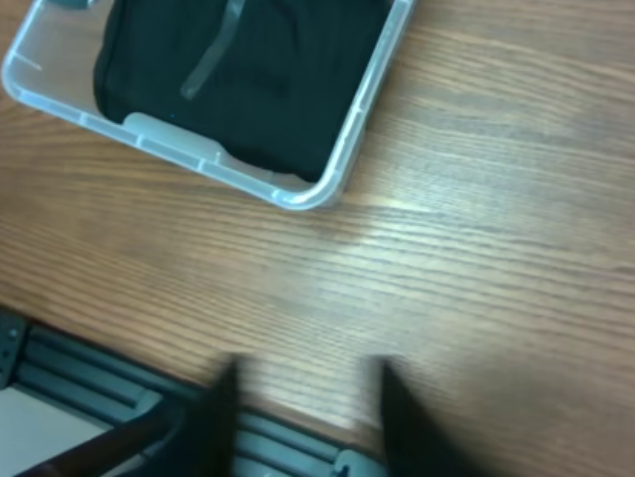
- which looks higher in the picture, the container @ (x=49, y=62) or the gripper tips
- In the picture, the container @ (x=49, y=62) appears higher than the gripper tips.
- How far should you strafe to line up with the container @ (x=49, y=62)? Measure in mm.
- About 211mm left.
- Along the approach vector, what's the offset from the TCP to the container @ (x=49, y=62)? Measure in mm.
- 340mm from the fingertips.
